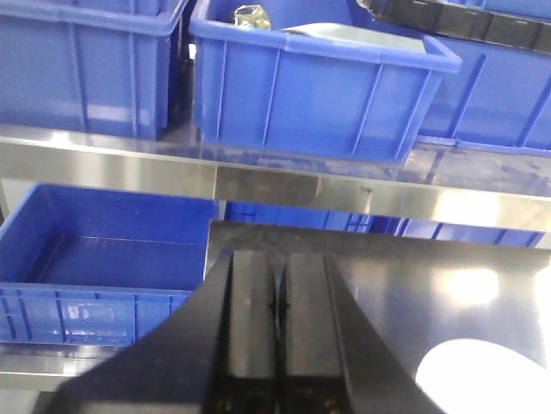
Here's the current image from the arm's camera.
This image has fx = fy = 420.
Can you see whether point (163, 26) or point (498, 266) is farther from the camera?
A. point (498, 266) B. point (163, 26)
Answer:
A.
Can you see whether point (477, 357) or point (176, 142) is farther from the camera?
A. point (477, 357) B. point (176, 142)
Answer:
B.
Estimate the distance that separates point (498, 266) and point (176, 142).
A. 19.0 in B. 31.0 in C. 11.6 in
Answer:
A.
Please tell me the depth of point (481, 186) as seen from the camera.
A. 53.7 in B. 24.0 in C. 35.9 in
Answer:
B.
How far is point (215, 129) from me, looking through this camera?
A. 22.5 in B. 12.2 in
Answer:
A.
